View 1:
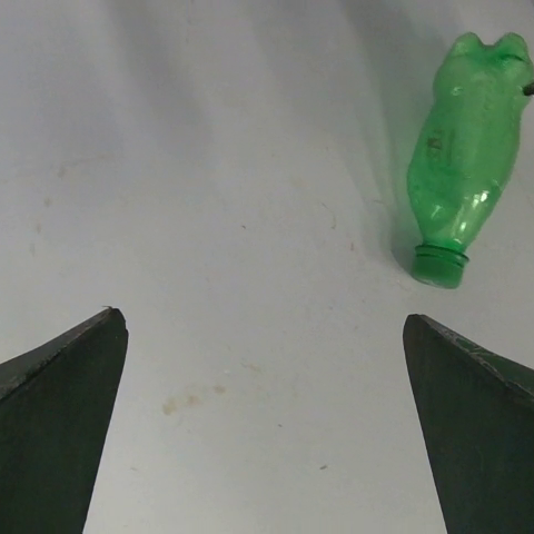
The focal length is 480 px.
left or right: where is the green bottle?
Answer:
right
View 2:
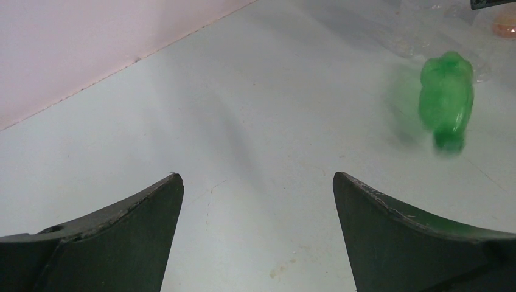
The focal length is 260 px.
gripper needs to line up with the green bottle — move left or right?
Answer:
right
